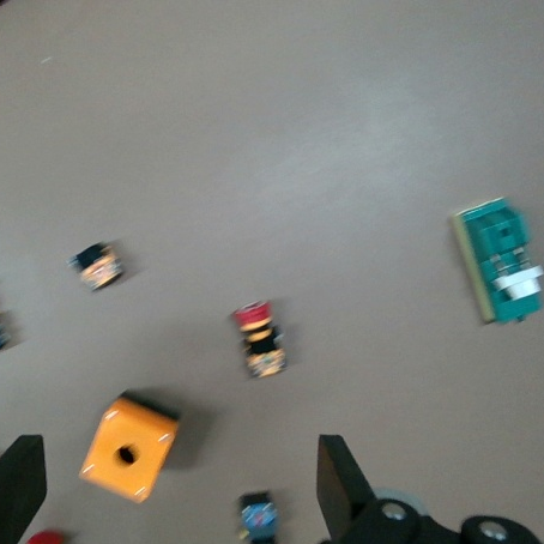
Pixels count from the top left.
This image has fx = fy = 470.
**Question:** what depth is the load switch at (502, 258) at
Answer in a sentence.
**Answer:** I'd estimate 0.455m.

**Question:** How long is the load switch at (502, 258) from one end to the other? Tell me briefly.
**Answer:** About 0.123m.

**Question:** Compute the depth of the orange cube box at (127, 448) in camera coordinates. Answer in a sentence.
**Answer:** The camera is 0.479m from the orange cube box at (127, 448).

